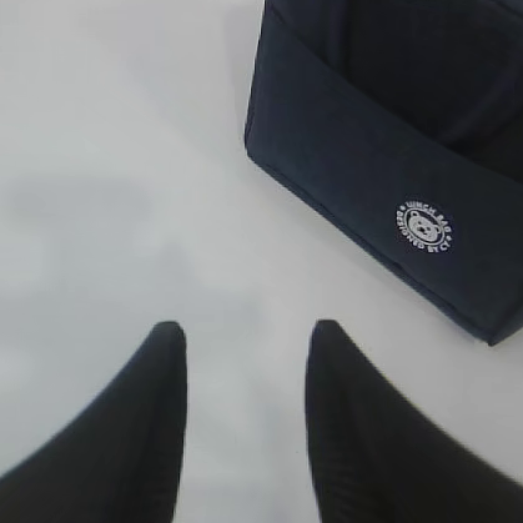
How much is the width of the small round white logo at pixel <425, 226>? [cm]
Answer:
Approximately 3.2 cm.
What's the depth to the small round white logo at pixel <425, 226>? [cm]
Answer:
Approximately 32.9 cm.
